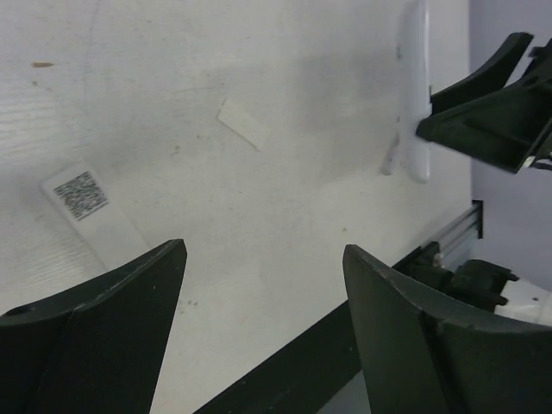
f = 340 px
[request] Where along the depth axis is pixel (381, 61), counting from the camera? Tell me briefly.
[reply] Looks like 18.8 inches.
[request] At what distance from the camera does pixel (42, 37) appear? Answer in a sentence.
[reply] That's 9.2 inches.
[request] Would you say pixel (280, 201) is behind pixel (176, 141), depth-wise, from the camera's view?
[reply] yes
